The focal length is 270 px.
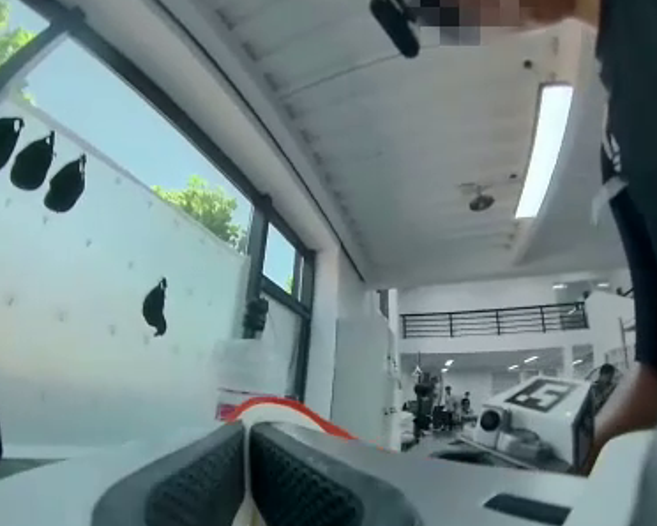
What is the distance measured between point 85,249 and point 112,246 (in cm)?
12.2

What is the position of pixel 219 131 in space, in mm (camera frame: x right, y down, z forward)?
(-620, -837, 1486)

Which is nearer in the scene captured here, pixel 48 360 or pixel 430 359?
pixel 48 360

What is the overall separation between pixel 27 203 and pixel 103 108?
0.625m

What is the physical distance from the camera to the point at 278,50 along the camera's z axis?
136.6 cm

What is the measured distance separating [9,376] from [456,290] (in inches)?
344.91

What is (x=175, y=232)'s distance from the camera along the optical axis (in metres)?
1.212

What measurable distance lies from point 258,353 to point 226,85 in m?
1.421

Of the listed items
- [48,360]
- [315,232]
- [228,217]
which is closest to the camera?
[48,360]

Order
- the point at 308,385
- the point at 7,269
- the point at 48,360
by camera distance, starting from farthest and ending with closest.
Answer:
the point at 308,385
the point at 48,360
the point at 7,269

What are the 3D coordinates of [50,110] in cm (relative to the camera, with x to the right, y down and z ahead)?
(-102.9, -68.4, 62.3)

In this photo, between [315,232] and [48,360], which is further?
[315,232]

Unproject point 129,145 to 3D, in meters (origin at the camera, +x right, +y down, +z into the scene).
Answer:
(-0.903, -0.611, 1.003)

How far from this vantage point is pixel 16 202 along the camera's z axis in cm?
49.7

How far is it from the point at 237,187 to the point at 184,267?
0.813 meters

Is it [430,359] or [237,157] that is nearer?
[237,157]

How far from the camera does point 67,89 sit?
27.40 inches

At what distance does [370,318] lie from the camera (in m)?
2.324

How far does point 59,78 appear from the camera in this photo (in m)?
0.653

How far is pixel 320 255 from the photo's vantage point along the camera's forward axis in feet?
9.142

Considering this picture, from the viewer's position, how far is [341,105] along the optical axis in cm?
173.8

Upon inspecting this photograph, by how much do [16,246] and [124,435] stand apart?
0.875 meters

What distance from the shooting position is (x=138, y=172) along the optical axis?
3.403 ft
